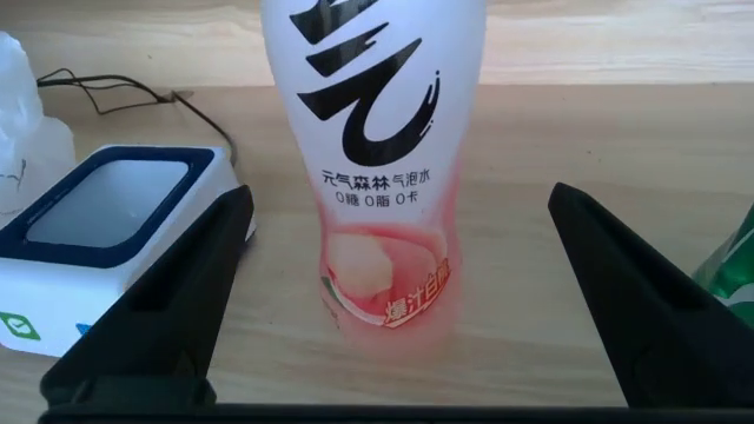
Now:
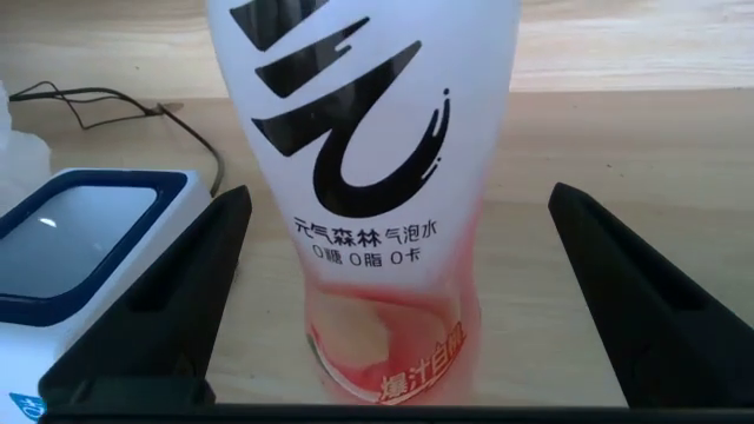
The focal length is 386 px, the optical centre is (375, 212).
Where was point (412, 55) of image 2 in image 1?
[415, 48]
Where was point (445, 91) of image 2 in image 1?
[437, 72]
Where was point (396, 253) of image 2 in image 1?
[400, 195]
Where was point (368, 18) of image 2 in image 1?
[388, 22]
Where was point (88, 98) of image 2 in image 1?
[104, 85]
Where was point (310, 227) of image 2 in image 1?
[335, 177]
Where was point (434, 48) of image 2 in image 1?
[431, 43]
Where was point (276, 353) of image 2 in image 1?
[292, 305]
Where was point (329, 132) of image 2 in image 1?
[357, 100]
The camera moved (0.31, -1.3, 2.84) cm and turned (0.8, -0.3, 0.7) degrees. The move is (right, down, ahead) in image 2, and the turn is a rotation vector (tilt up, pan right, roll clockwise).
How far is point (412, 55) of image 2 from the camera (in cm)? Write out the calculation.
In image 1: (415, 48)
Lens distortion: small
With the camera's turn undone = (415, 48) rotated by (-0.8, 0.3, -0.7) degrees = (415, 54)
Disparity in x = 415 − 412 = 3 px, too small to triangulate
Depth by eye ≈ 5.9 cm
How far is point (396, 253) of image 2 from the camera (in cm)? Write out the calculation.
In image 1: (400, 195)
Lens distortion: small
With the camera's turn undone = (400, 195) rotated by (-0.8, 0.3, -0.7) degrees = (402, 200)
Disparity in y = 200 − 253 = -53 px
Pixels from centre = 200 − 212 = -12 px
Depth = (focal length × move down − pixels from centre × move ahead) ÷ disparity = (386 × (-1.3) − (-12) × 2.84) ÷ (-53) = (-501.8 − (-34.08)) ÷ (-53) = -467.72 ÷ (-53) = 8.8 cm
